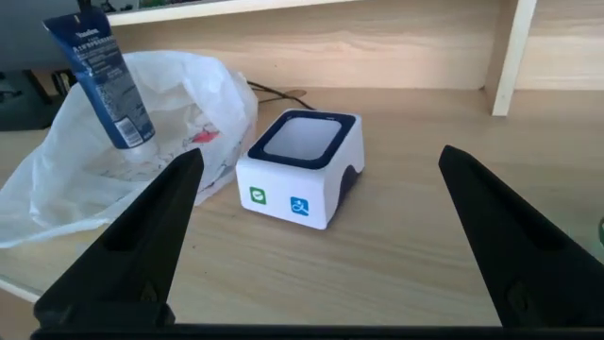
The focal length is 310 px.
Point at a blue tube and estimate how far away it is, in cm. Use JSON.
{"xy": [108, 80], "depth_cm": 38.9}
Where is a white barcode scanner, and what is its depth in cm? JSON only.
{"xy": [302, 170], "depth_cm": 26.9}
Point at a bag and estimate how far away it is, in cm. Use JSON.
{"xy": [123, 170], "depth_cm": 43.2}
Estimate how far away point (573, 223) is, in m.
0.256
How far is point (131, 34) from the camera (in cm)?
71.6
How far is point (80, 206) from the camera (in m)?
0.350
